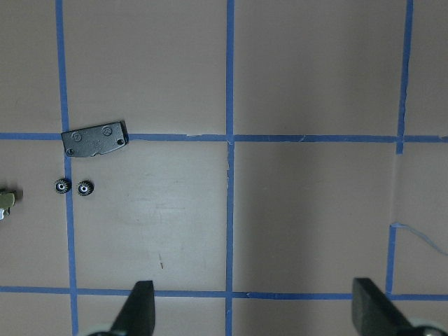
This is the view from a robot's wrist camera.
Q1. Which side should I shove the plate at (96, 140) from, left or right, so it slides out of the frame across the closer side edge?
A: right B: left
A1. A

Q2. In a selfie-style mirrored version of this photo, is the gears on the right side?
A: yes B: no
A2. A

